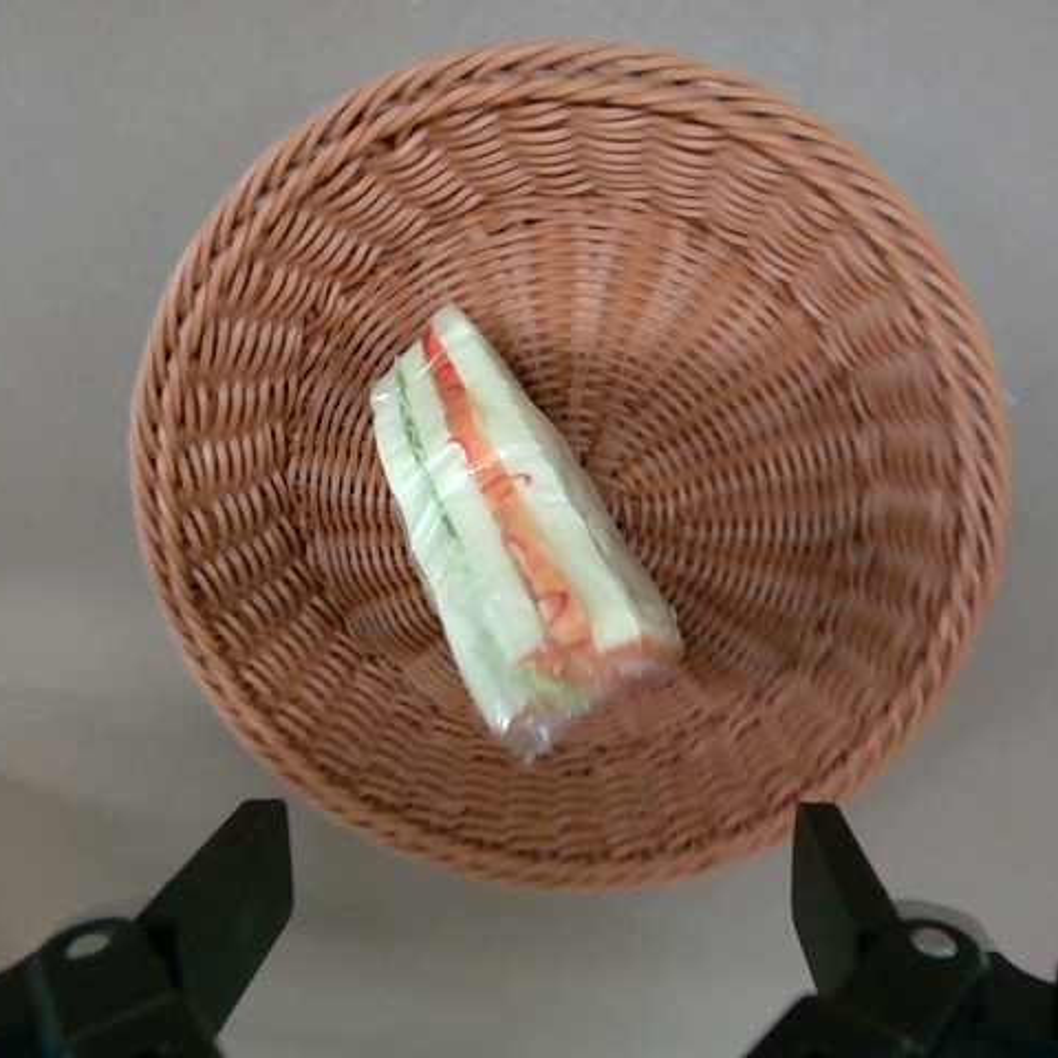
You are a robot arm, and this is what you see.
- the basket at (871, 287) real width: 291 mm
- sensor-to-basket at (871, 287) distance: 273 mm
